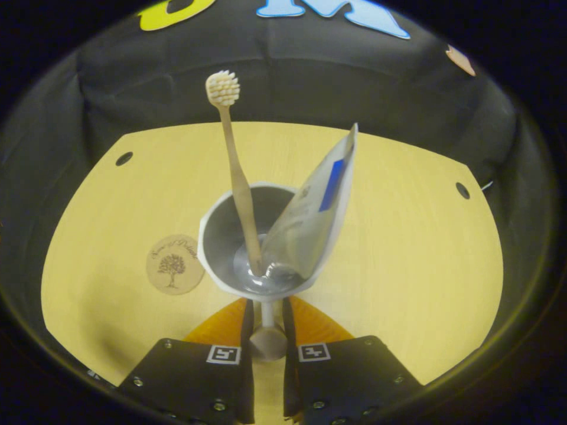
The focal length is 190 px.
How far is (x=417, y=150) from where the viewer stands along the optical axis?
0.378m

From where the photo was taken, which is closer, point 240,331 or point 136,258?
point 240,331

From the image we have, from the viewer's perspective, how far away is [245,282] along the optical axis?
0.146 metres

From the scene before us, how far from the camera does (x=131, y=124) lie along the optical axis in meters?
0.431

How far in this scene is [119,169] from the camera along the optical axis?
0.310 meters

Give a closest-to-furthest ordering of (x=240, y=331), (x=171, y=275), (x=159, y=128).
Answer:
1. (x=240, y=331)
2. (x=171, y=275)
3. (x=159, y=128)

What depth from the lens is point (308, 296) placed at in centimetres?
19.8

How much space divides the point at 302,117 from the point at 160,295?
0.524 m

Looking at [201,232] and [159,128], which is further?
[159,128]

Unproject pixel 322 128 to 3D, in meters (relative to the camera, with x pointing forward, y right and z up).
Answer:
(0.402, 0.097, 0.225)

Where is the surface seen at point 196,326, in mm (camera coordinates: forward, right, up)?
(167, -99, -152)

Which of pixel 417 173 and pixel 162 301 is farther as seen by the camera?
pixel 417 173

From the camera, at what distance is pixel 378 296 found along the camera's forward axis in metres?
0.195

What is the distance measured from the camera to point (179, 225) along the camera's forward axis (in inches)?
9.53

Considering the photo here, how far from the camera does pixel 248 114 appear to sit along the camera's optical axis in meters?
0.449

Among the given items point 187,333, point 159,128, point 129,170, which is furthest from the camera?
point 159,128

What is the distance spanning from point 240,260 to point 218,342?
0.089 m

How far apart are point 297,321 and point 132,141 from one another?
61.5 cm

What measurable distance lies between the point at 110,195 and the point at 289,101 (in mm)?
487

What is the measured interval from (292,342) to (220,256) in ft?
0.272

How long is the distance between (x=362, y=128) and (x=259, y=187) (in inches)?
17.96

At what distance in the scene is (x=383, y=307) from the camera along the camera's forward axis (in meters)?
0.186

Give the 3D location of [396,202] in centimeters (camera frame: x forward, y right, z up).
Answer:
(27.9, 19.0, 2.1)
